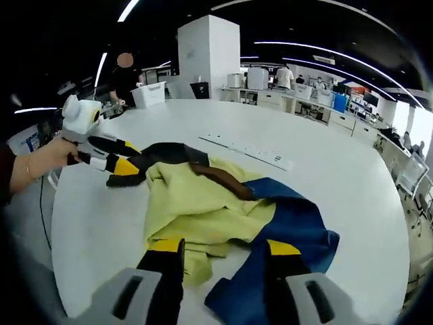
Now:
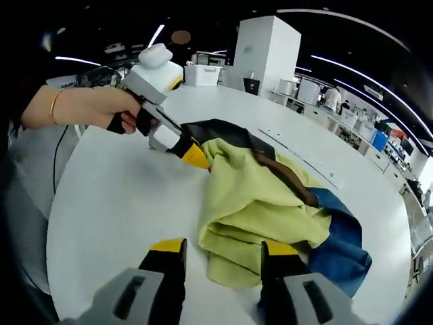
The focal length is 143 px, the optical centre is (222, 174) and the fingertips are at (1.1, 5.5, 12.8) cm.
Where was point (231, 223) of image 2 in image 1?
[164, 237]
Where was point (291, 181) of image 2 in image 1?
[226, 182]
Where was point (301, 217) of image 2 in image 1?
[229, 217]
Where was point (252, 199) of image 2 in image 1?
[176, 215]
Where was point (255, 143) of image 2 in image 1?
[191, 155]
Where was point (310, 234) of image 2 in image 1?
[240, 231]
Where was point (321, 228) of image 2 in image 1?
[257, 221]
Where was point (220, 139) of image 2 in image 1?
[159, 163]
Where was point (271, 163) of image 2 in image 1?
[206, 170]
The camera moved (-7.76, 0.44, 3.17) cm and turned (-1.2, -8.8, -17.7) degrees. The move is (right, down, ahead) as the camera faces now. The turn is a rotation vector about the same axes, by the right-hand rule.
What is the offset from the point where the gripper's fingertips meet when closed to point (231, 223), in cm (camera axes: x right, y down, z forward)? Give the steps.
Same point in image 1: (164, 237)
Lens distortion: too large to triangulate
Depth ≈ 13.4 cm
Right of the camera ≈ 0.9 cm
Down from the camera ≈ 4.8 cm
Offset = (right, down, depth) − fingertips = (0.9, 4.8, 13.4) − (1.1, 5.5, 12.8) = (-0.2, -0.7, 0.6) cm
Is that point where the fingertips would close? maybe
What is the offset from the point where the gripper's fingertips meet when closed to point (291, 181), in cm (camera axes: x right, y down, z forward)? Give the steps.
Same point in image 1: (226, 182)
Lens distortion: too large to triangulate
Depth ≈ 22.8 cm
Right of the camera ≈ 12.0 cm
Down from the camera ≈ 1.3 cm
Offset = (right, down, depth) − fingertips = (12.0, 1.3, 22.8) − (1.1, 5.5, 12.8) = (10.9, -4.2, 10.0) cm
Is that point where the fingertips would close? no
